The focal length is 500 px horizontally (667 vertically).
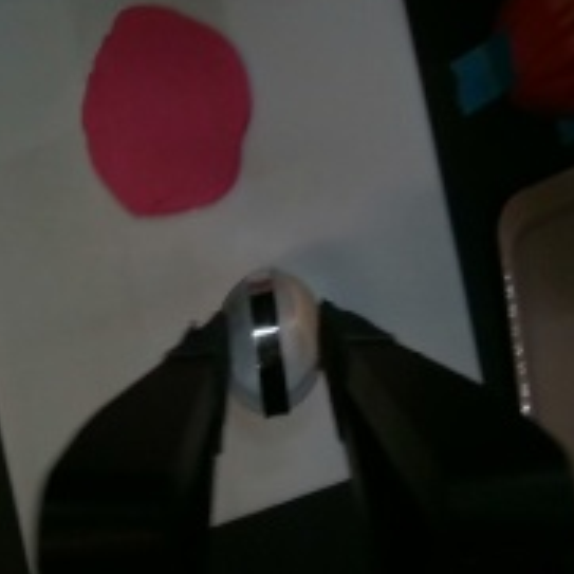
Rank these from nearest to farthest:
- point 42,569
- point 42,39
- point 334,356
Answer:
point 42,569, point 334,356, point 42,39

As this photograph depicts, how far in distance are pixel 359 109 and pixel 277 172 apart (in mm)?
50

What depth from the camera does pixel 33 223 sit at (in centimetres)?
25.8

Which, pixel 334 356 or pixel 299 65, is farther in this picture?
pixel 299 65

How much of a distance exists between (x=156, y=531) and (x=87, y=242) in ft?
0.711

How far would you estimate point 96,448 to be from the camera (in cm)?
7.8

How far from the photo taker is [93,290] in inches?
10.38

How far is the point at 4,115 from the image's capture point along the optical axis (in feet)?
0.829

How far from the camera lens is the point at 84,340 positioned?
0.868ft

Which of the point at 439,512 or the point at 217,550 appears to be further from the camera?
the point at 217,550

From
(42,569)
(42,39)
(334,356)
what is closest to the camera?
(42,569)

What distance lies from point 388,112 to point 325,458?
5.60 inches

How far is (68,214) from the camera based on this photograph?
26.0cm

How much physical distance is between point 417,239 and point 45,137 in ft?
0.666

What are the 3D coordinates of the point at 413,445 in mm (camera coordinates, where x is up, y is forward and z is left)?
(-19, 83, -21)

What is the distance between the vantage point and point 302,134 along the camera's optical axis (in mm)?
264

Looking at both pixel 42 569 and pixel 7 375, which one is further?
pixel 7 375

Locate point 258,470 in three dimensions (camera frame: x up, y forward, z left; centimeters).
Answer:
(-7.4, 26.9, 1.6)

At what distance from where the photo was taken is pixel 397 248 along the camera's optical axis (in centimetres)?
27.0

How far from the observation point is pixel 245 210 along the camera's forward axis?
265mm

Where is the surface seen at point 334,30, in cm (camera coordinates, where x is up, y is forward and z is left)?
(10.1, 26.1, -2.5)

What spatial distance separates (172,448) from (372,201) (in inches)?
8.12

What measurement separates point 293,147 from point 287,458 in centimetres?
12.5
